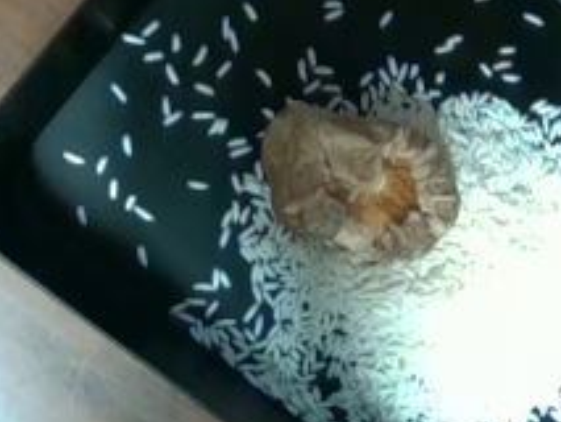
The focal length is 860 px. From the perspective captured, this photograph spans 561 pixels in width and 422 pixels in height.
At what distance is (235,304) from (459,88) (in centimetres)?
10.2

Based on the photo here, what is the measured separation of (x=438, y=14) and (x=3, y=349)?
0.570ft

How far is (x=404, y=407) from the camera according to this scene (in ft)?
0.937

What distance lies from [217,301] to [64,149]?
0.066 m

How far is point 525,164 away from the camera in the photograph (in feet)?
0.950

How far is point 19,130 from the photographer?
0.808 ft

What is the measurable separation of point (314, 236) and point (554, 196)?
0.090m

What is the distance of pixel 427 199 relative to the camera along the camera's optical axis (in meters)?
0.266

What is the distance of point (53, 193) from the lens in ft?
0.843

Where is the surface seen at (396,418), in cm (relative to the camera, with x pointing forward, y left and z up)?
(28.5, -3.8, -6.9)

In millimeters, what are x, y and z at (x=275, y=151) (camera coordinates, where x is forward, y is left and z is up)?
(255, 2, 18)

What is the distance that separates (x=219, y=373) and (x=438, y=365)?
0.074m

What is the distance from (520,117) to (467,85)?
0.071ft

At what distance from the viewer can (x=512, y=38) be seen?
0.941ft

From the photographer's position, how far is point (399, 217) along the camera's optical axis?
26.6 cm

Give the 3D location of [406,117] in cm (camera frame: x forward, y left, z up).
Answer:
(27.9, -4.1, 3.1)

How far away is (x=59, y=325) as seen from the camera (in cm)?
26.3

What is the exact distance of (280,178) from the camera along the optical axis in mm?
254
